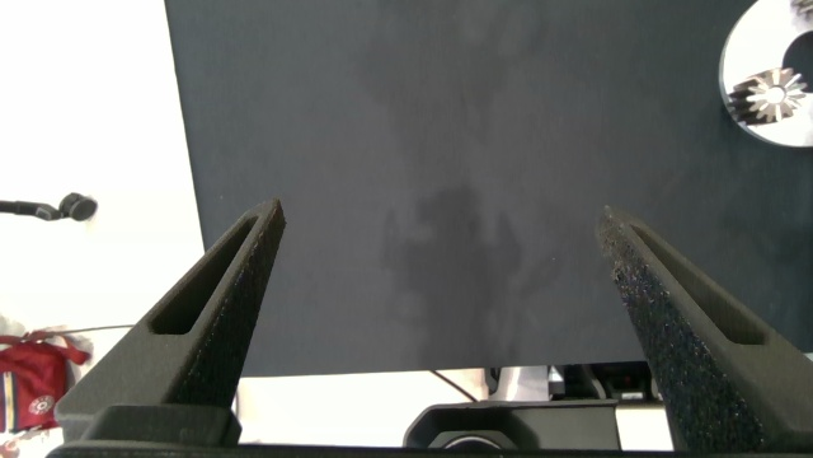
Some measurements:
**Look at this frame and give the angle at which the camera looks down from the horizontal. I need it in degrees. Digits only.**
81

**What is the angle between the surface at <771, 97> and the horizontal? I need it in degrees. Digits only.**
12

